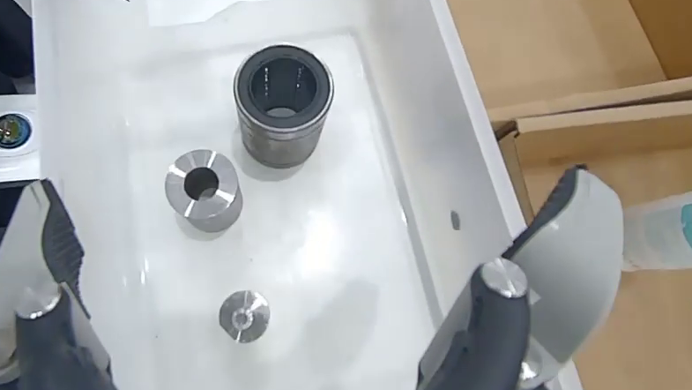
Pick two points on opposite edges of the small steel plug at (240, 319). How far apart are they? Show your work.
Real size ≈ 2.8 cm
Opposite edges: (226, 332), (264, 299)
Size in pixels = √((264 - 226)² + (332 - 299)²) = 50 px
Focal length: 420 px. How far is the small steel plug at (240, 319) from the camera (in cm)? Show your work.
Depth = focal length × real size / size in pixels = 420 × 2.8 / 50 = 23.5 cm
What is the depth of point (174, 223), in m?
0.263
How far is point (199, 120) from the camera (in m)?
0.283
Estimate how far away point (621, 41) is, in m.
0.300
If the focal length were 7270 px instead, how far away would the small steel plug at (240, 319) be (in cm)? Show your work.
Depth = focal length × real size / size in pixels = 7270 × 2.8 / 50 = 407.1 cm
